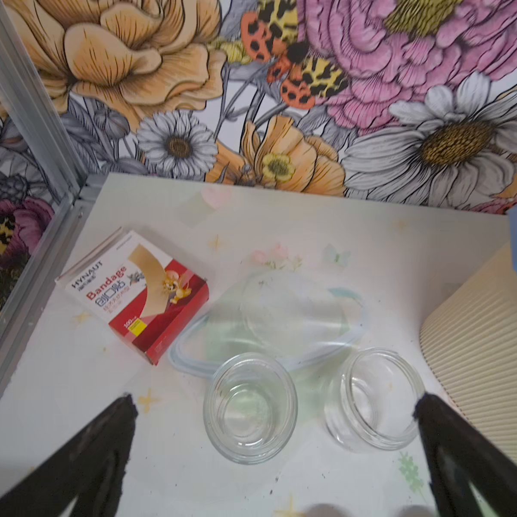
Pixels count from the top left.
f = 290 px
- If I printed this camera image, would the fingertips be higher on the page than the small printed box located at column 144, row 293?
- No.
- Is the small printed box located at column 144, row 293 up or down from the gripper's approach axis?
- Down.
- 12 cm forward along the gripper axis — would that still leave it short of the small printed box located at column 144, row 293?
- Yes.
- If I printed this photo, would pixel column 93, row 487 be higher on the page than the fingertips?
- No.
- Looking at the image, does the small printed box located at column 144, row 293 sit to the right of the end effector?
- No.
